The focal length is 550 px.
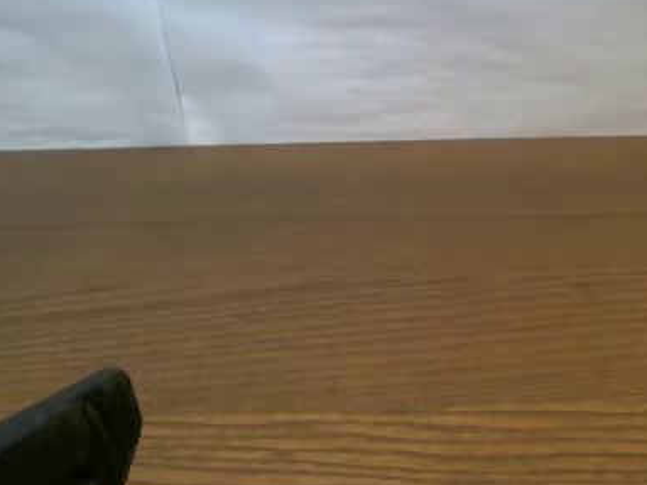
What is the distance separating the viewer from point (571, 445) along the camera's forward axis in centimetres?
27.8

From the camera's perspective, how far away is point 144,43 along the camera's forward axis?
23.64 inches

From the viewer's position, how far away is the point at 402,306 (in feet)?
1.267

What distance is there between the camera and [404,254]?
440 millimetres

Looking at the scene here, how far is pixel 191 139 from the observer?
0.658 m

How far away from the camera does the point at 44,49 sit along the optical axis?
0.618 m

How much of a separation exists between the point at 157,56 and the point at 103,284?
0.281 meters

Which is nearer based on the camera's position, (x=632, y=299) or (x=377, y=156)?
(x=632, y=299)

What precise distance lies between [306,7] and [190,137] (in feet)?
0.665

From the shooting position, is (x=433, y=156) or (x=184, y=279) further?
(x=433, y=156)

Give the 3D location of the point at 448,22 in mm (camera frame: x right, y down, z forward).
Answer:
(129, -226, 550)

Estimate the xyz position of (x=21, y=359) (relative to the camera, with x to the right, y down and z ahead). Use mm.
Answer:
(-191, 75, 383)

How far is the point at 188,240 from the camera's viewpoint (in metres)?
0.485

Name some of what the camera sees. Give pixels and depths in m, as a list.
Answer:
- pale wall [401,26]: 0.557 m

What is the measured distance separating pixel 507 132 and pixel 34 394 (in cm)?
50.8

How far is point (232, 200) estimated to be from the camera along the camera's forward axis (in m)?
0.540

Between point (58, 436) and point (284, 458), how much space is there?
0.751ft

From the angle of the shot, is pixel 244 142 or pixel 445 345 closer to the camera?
pixel 445 345
